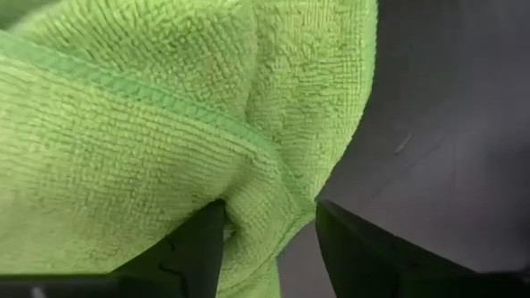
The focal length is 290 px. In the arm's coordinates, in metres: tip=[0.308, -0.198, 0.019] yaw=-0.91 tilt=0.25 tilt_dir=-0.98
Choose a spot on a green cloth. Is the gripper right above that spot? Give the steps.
Green cloth: pixel (147, 107)
Where the gripper would land: (271, 215)
Offset right in the image ≈ -0.040 m
Offset up in the image ≈ 0.043 m
Image right, in the arm's axes = (cos(yaw), sin(yaw)) = (cos(-0.91), sin(-0.91)) = (0.614, -0.790)
Image up, in the arm's axes = (-sin(yaw), cos(yaw)) = (0.790, 0.614)
Move = offset right * image right + offset up * image up = -0.040 * (0.614, -0.790) + 0.043 * (0.790, 0.614) = (0.009, 0.058) m
Target = tip + move = (0.308, -0.198) + (0.009, 0.058) = (0.317, -0.140) m
Distance to move = sqrt(0.009^2 + 0.058^2) = 0.059 m
Lined up (within 0.02 m)? 0.059 >= 0.02, so no
